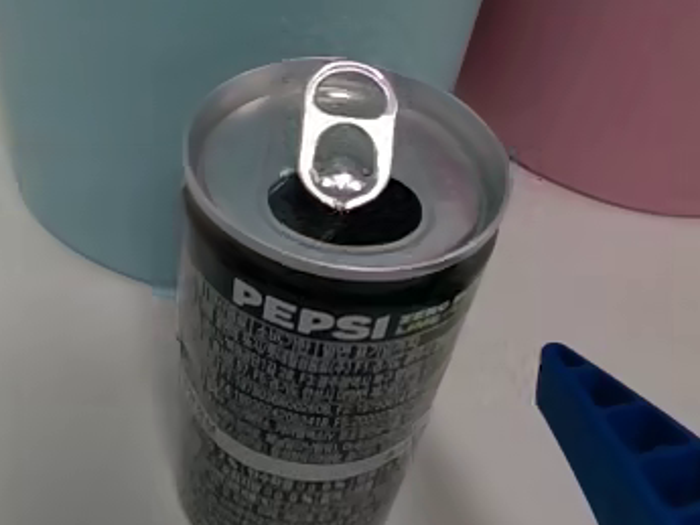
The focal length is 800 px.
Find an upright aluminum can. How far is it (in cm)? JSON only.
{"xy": [343, 311], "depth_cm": 11.4}
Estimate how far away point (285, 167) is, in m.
0.123
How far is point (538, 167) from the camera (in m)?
0.283
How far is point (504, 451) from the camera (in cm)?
19.9
